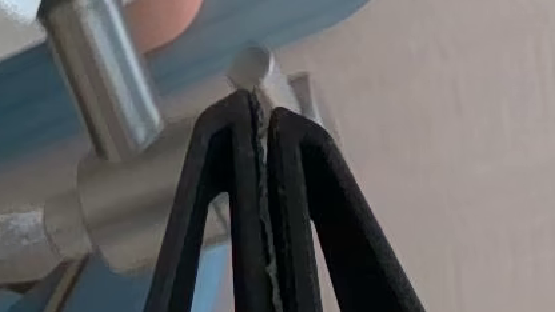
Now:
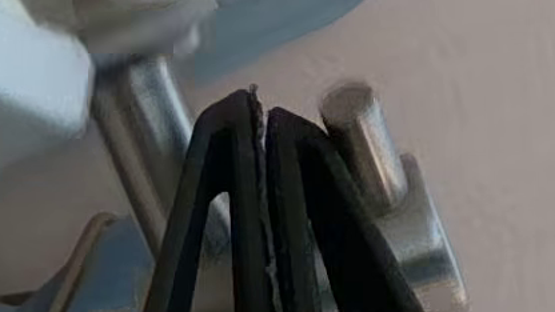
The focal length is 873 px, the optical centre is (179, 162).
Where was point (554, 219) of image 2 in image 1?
[551, 219]
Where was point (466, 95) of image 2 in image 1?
[466, 96]
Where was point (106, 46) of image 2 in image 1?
out of view
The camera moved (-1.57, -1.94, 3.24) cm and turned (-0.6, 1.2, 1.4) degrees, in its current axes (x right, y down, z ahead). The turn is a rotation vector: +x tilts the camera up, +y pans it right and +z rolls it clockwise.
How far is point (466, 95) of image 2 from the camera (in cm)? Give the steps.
Match in image 1: (466, 96)
Lens distortion: small
Corrected for the turn = (466, 96) rotated by (0.6, -1.2, -1.4) degrees = (444, 81)
Shift in x = 444 - 466 = -22 px
Pixels from centre = 444 - 179 = 265 px
Depth = (focal length · move right - pixels from centre · move ahead) / shift = (873 · (-1.57) - 265 · 3.24) / (-22) = (-1370.61 - 858.6) / (-22) = -2229.21 / (-22) = 101.3 cm
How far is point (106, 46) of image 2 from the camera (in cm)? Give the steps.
Match in image 1: out of view, so can't triangulate
Depth ≈ 12.1 cm
